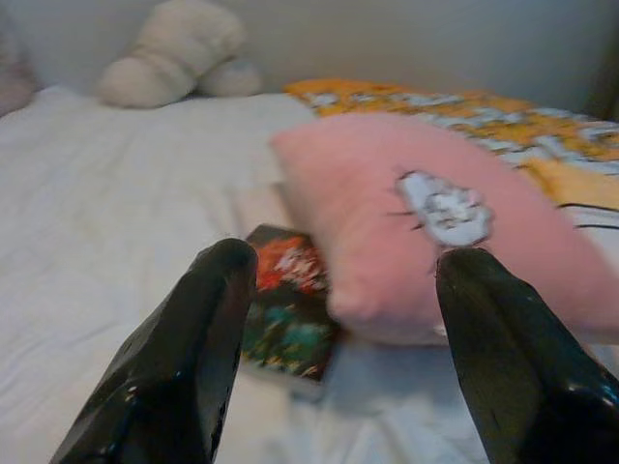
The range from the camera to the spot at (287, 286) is 38 cm.
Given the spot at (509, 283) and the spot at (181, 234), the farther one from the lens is the spot at (181, 234).
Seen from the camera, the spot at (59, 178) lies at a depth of 62 cm.
